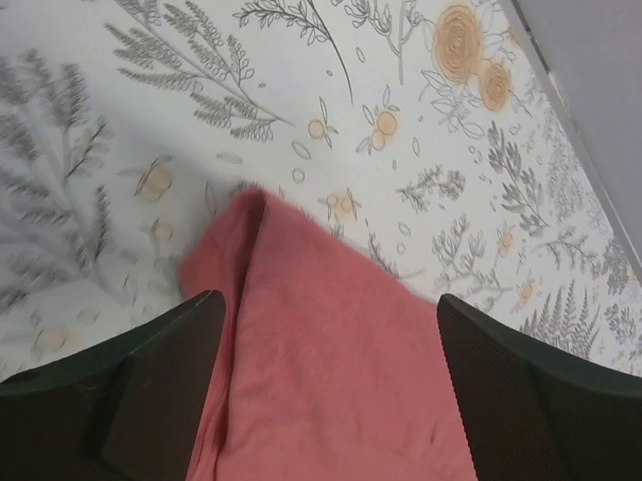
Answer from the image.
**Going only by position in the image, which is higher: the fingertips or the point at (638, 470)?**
the fingertips

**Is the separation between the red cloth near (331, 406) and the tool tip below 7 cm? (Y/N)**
N

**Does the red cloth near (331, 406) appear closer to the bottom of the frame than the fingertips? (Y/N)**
Y

